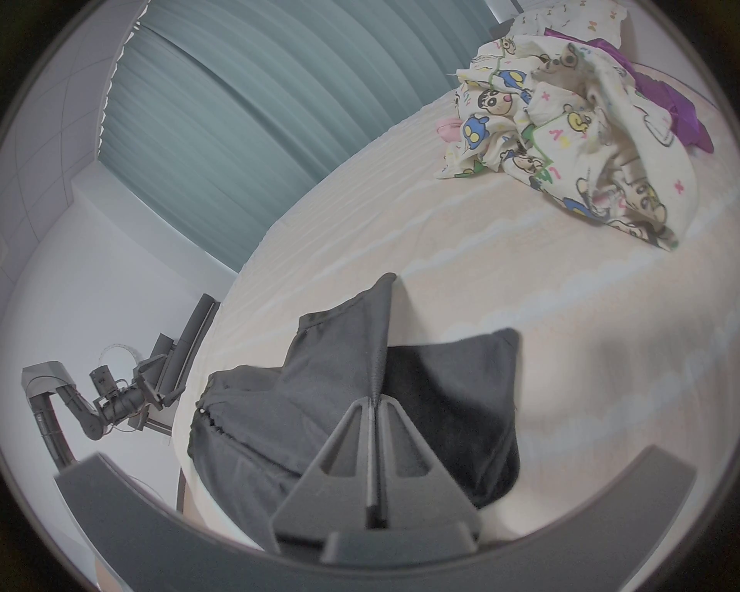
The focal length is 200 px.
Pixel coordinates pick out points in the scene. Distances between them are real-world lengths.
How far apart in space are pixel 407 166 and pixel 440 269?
299 millimetres

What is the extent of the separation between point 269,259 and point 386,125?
113.2cm

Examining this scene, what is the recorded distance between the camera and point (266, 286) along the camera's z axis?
0.498m

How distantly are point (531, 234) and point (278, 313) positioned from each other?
14.67 inches

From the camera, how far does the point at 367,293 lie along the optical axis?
0.191m

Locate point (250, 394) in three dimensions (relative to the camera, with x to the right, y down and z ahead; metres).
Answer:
(-0.161, 0.133, 0.230)

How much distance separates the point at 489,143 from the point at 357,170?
1.817ft

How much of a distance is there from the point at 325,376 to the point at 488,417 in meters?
0.123

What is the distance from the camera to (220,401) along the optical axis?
277mm

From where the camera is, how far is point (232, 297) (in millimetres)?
829

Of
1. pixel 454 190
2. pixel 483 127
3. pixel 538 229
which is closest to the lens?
pixel 538 229

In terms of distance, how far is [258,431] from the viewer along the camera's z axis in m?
0.185

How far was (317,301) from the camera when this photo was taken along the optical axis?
0.894ft

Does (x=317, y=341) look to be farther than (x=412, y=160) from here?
No

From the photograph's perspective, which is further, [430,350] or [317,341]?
[317,341]

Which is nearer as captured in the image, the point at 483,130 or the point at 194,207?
the point at 483,130

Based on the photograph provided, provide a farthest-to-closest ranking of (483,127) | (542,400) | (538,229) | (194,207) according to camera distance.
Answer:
(194,207), (483,127), (538,229), (542,400)

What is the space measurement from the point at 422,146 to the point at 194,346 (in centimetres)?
250.6

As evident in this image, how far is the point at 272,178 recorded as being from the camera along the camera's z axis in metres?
1.354

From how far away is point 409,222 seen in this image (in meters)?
0.235

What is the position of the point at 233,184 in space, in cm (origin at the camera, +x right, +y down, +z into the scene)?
(-117.3, -96.2, 137.3)

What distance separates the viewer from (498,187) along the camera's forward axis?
0.564ft

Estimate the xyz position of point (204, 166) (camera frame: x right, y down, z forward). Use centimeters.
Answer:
(-140.5, -109.8, 120.1)
